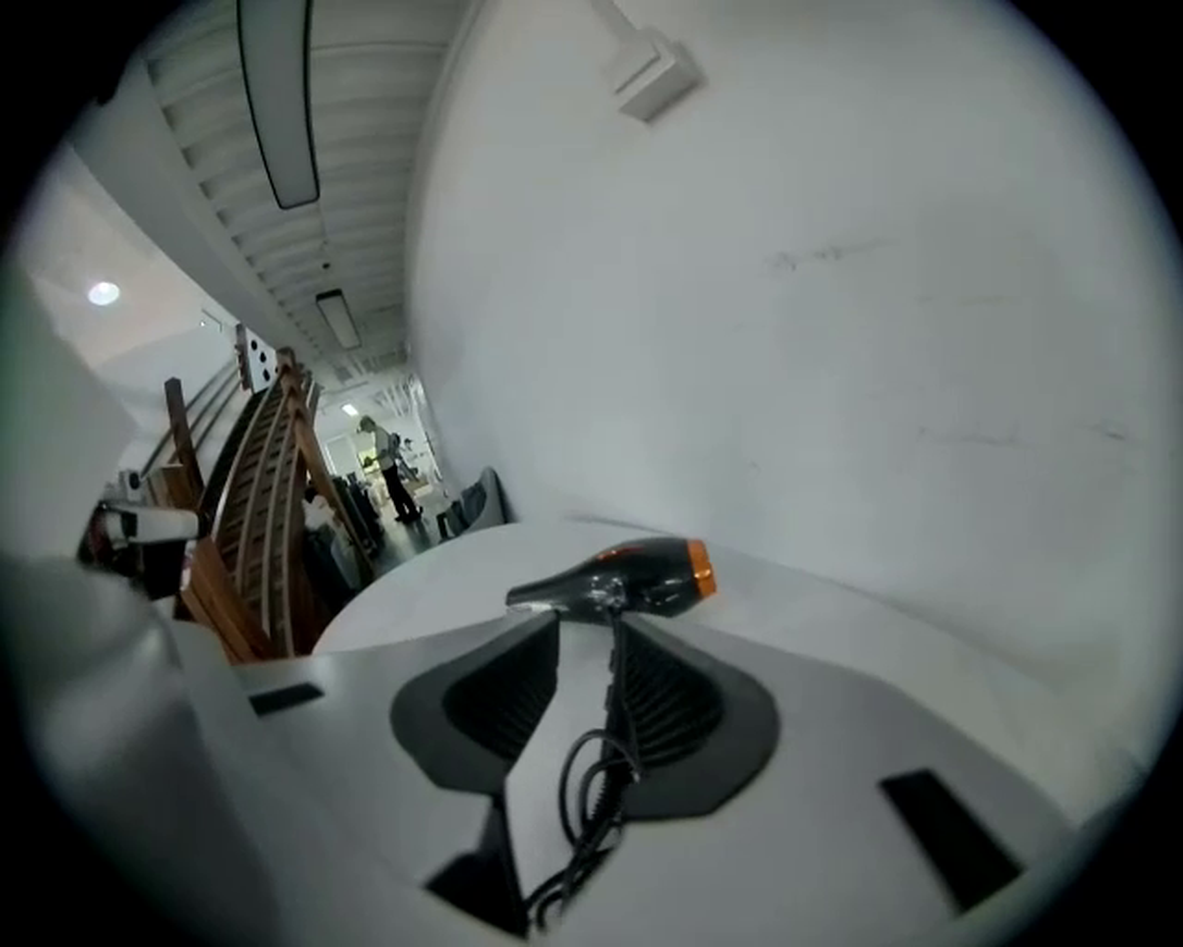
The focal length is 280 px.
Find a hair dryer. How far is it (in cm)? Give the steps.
Pixel: (662, 574)
Edge pixels: (607, 549), (613, 612)
Span in the image = sqrt((613 - 607)^2 + (612 - 549)^2) = 63 px
Physical span: about 5.8 cm
Depth = focal length * physical span / span in the image = 280 * 5.8 / 63 = 25.8 cm
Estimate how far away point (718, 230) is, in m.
0.205
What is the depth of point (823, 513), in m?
0.229
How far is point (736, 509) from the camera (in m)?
0.314
